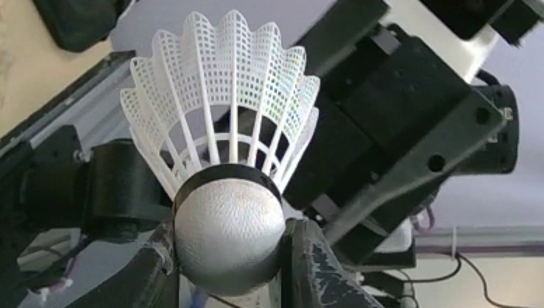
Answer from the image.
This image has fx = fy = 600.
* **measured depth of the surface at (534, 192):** 835mm
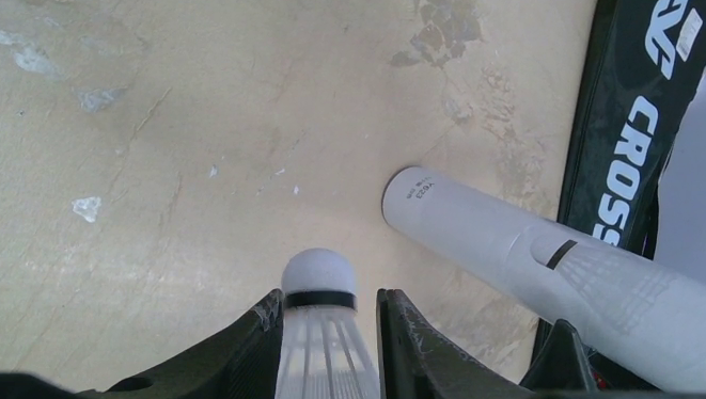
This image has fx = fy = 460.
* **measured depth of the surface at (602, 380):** 318mm
